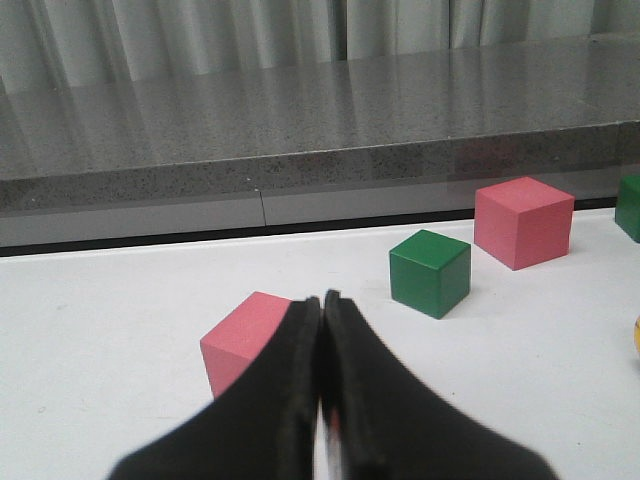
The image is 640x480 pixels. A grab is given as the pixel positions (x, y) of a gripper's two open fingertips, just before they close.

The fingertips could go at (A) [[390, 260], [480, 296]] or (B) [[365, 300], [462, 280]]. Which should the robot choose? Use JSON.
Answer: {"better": "A", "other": "finger_hits_object"}

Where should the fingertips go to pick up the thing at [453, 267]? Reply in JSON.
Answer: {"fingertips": [[374, 274], [460, 309]]}

